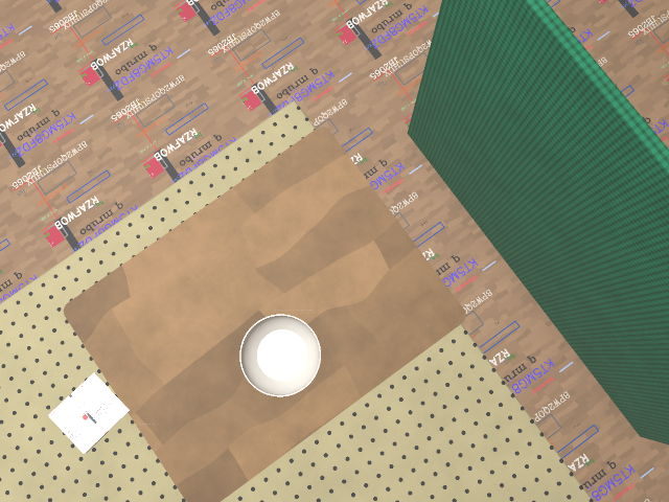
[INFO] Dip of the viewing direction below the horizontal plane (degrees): 81
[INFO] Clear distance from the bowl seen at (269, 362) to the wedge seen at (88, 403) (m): 0.170
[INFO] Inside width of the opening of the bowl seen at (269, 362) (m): 0.106
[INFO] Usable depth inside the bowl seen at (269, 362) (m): 0.028
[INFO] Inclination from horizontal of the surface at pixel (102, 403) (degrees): 8
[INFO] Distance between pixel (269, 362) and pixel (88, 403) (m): 0.253
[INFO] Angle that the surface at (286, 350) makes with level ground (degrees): 0
